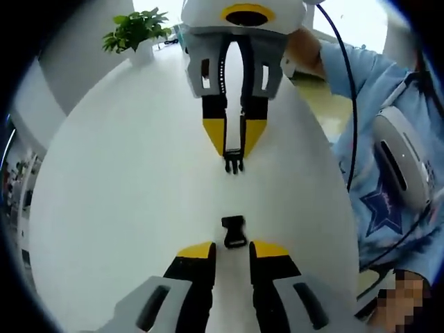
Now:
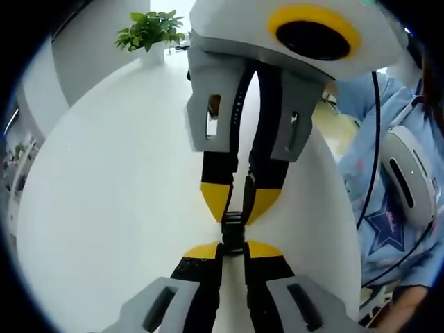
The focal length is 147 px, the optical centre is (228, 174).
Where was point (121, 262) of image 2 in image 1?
[128, 254]
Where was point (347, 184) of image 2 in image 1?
[342, 165]
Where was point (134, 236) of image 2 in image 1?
[137, 228]
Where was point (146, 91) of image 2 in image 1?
[138, 89]
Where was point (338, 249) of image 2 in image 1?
[333, 231]
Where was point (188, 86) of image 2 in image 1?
[179, 76]
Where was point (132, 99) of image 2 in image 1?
[125, 99]
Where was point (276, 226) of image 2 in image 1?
[266, 209]
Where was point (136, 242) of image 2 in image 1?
[139, 233]
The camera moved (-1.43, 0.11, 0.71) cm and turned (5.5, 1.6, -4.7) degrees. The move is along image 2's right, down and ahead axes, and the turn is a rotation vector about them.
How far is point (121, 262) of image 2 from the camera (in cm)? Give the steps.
In image 1: (128, 254)
Lens distortion: too large to triangulate
Depth by eye: about 9.6 cm
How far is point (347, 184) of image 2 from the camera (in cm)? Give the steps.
In image 1: (342, 165)
Lens distortion: too large to triangulate
Depth by eye: about 21.1 cm
